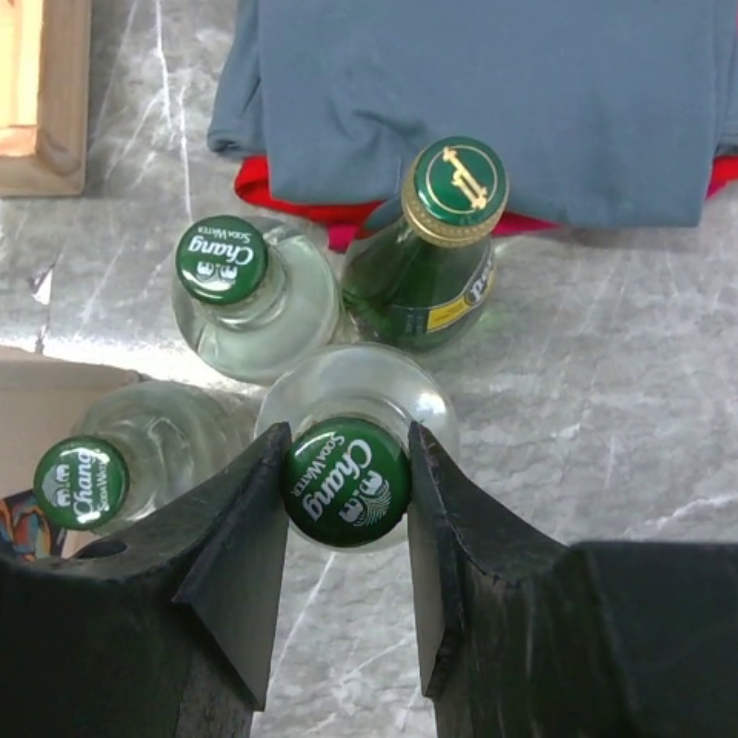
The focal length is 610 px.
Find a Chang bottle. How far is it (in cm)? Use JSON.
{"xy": [257, 299], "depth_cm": 18.6}
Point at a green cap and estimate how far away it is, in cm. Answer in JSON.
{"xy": [83, 475], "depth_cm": 16.9}
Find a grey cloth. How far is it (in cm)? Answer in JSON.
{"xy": [609, 103], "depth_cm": 30.5}
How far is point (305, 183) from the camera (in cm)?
30.2
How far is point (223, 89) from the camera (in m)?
0.33
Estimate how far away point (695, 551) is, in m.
0.04
